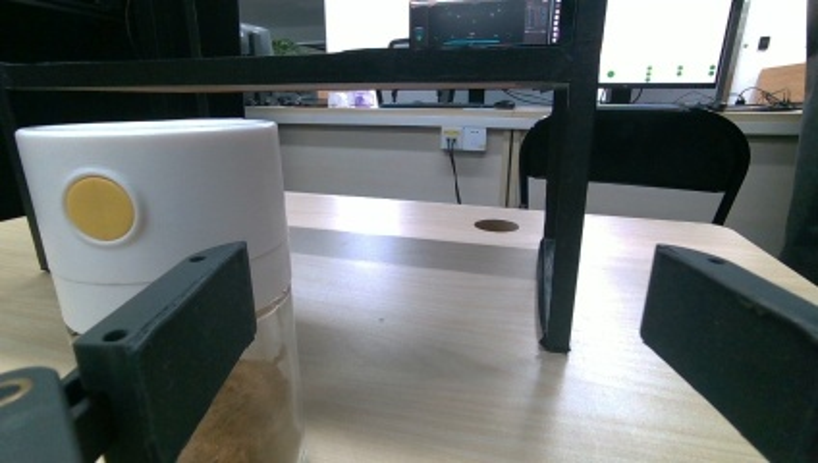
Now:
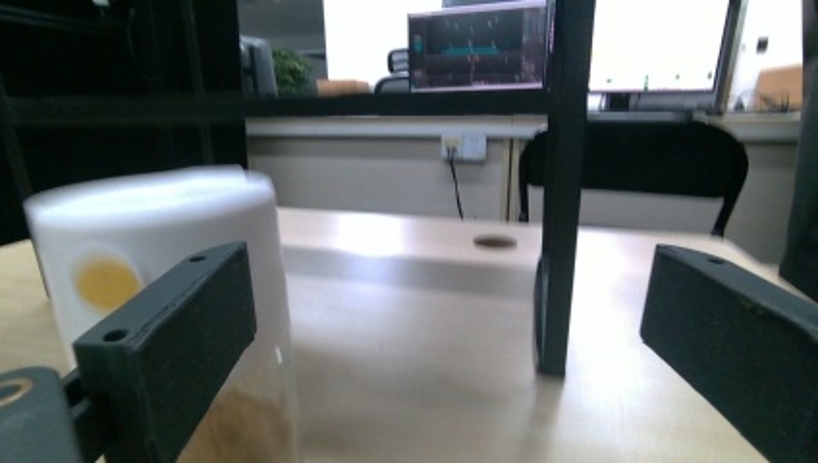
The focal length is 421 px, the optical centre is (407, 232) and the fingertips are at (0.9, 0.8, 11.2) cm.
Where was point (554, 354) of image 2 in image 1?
[558, 330]
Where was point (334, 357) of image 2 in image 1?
[335, 331]
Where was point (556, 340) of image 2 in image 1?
[560, 317]
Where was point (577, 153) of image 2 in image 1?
[586, 132]
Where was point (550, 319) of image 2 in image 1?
[555, 296]
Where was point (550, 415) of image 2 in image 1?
[555, 387]
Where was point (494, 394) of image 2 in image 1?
[498, 366]
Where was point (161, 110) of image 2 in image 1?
[159, 77]
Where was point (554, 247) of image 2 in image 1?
[559, 228]
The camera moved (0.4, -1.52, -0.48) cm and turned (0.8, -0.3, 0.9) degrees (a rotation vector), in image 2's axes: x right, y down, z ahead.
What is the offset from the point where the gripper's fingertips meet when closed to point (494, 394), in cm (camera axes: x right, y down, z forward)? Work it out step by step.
In image 1: (498, 366)
Lens distortion: small
With the camera's turn undone = (498, 366) rotated by (-0.8, 0.3, -0.9) degrees = (503, 371)
Parallax in y = 371 - 394 = -23 px
Pixels from centre = 371 - 232 = 139 px
Depth = (focal length * move down - pixels from centre * move ahead) / parallax = (421 * (-1.52) - 139 * (-0.48)) / (-23) = (-639.92 - (-66.72)) / (-23) = -573.2 / (-23) = 24.9 cm
Right of the camera = (x - centre x) * depth / focal length = (494 - 407) * 24.9 / 421 = 5.1 cm
Down from the camera = (y - centre y) * depth / focal length = (394 - 232) * 24.9 / 421 = 9.6 cm
Offset = (right, down, depth) - fingertips = (5.1, 9.6, 24.9) - (0.9, 0.8, 11.2) = (4.2, 8.8, 13.7) cm
Between the fingers? no
